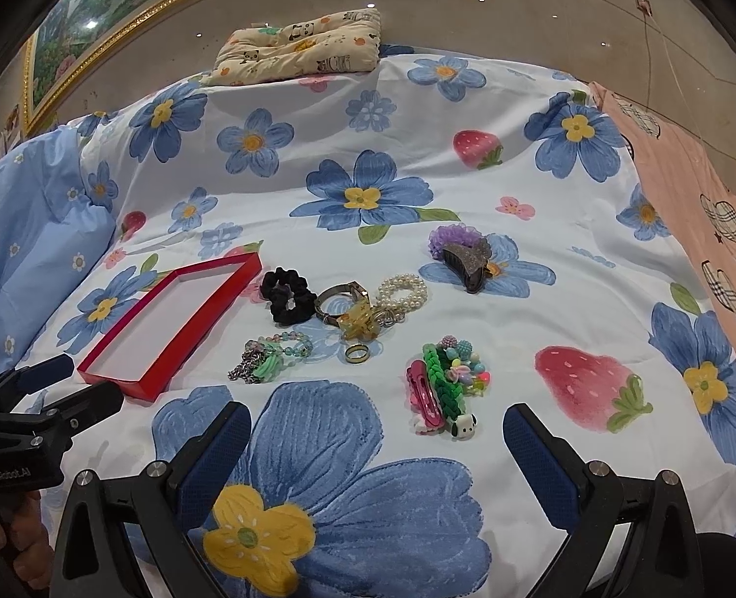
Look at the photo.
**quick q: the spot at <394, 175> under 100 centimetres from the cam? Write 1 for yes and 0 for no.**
1

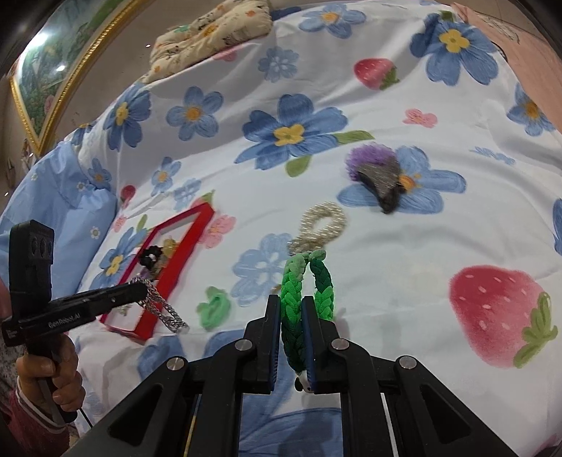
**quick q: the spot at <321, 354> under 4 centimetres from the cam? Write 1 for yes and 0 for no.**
0

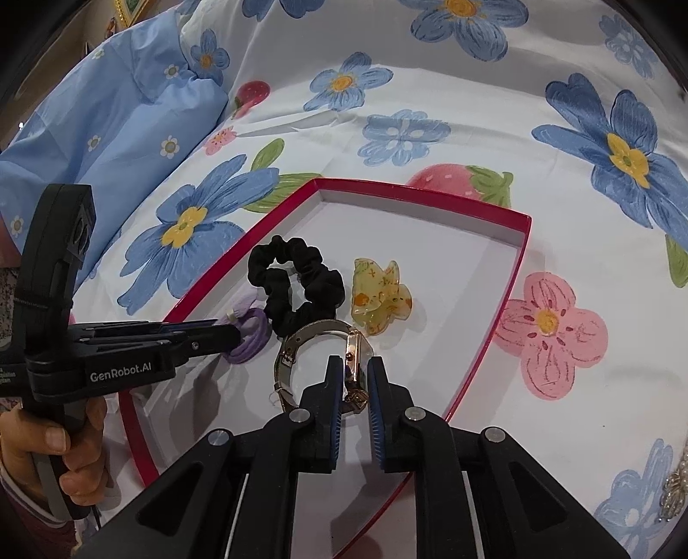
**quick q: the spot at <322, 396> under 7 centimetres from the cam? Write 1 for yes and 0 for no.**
0

